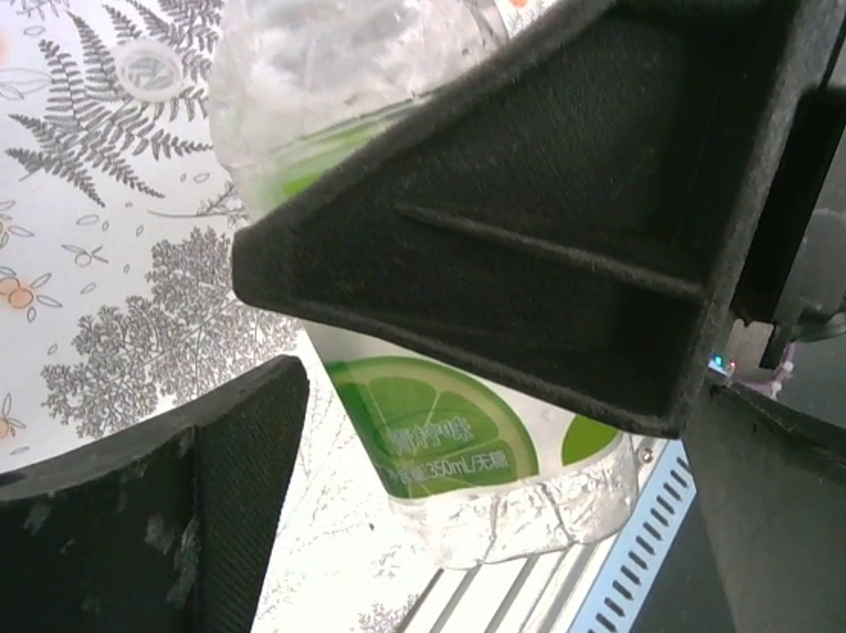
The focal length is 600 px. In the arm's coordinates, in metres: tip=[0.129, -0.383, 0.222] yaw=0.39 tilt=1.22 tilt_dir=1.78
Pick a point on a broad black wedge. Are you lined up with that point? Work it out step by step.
Broad black wedge: at (582, 202)
Spot straight below the gripper: (487, 369)
Offset right in the picture ~ -0.015 m (measured parallel to the ground, though from here the point appears right of the landing spot)
Offset up in the picture ~ 0.013 m
Picture right, in the arm's axes = (cos(yaw), sin(yaw)) = (cos(0.39), sin(0.39)) = (0.925, 0.380)
Picture up, in the arm's axes = (-sin(yaw), cos(yaw)) = (-0.380, 0.925)
Move = offset right * picture right + offset up * picture up = -0.015 * (0.925, 0.380) + 0.013 * (-0.380, 0.925) = (-0.019, 0.006) m
Target = tip + move = (0.129, -0.383) + (-0.019, 0.006) = (0.110, -0.377) m
Distance to move = sqrt((-0.019)**2 + 0.006**2) = 0.01992 m
Lined up (within 0.02 m)? 0.01992 < 0.02, so yes
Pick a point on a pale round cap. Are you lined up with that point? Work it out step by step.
Pale round cap: at (153, 69)
Spot straight below the gripper: (487, 369)
Offset right in the picture ~ -0.115 m
Offset up in the picture ~ 0.193 m
Picture right, in the arm's axes = (cos(yaw), sin(yaw)) = (cos(0.39), sin(0.39)) = (0.925, 0.380)
Picture up, in the arm's axes = (-sin(yaw), cos(yaw)) = (-0.380, 0.925)
Move = offset right * picture right + offset up * picture up = -0.115 * (0.925, 0.380) + 0.193 * (-0.380, 0.925) = (-0.180, 0.135) m
Target = tip + move = (0.129, -0.383) + (-0.180, 0.135) = (-0.051, -0.248) m
Distance to move = sqrt((-0.180)**2 + 0.135**2) = 0.225 m
Lined up (within 0.02 m)? 0.225 >= 0.02, so no
